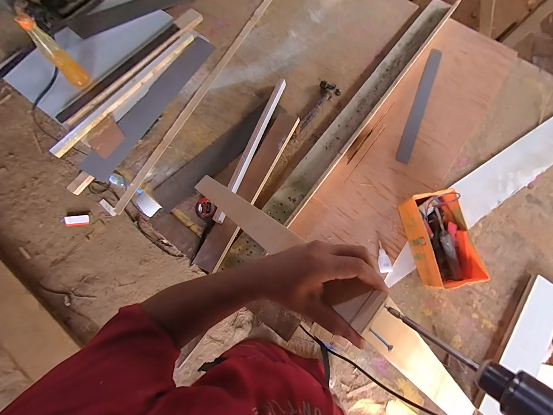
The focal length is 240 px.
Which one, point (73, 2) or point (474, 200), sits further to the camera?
point (73, 2)

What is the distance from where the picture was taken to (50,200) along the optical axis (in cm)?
158.4

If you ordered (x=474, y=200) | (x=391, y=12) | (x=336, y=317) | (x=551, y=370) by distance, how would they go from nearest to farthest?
(x=336, y=317) < (x=474, y=200) < (x=391, y=12) < (x=551, y=370)

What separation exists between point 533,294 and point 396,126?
0.58 meters

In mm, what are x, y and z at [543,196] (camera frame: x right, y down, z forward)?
(806, -33, 738)

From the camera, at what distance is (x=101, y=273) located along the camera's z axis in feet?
4.75

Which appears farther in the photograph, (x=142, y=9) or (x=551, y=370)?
(x=551, y=370)

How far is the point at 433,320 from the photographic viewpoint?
63.0 cm

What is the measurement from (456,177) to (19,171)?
241.7 cm

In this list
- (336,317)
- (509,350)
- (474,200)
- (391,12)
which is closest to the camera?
(336,317)

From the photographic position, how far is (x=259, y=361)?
1.539 ft

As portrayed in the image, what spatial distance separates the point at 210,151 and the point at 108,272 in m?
1.20

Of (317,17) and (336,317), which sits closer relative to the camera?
(336,317)

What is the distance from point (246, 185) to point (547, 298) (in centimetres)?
83.1

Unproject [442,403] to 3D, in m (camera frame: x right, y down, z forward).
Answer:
(0.286, 0.338, 0.421)

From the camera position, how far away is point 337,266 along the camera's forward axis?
0.26 meters

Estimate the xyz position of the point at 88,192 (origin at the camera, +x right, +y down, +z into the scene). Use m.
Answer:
(-1.195, -0.096, 1.550)

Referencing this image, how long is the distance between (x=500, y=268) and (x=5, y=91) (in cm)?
295.8

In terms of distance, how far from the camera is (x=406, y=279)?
660 mm

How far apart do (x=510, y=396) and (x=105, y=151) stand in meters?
0.95

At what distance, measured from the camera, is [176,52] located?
2.752 feet

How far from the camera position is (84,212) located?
1564mm

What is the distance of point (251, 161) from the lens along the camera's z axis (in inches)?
29.07
